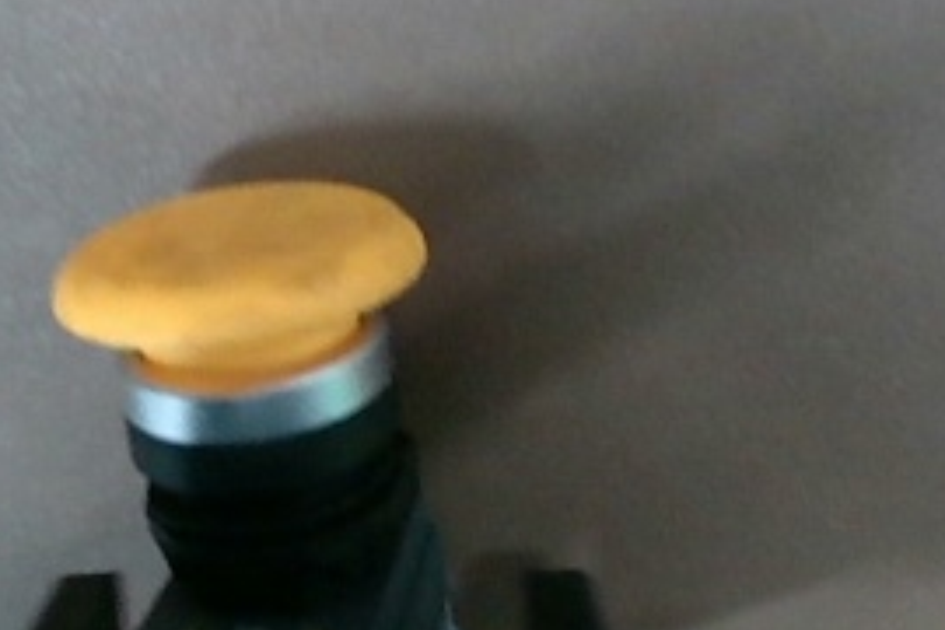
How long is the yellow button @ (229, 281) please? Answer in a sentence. Judging from the image, the yellow button @ (229, 281) is about 3.8 cm long.
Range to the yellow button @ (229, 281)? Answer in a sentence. The yellow button @ (229, 281) sits 13.2 cm from the camera.
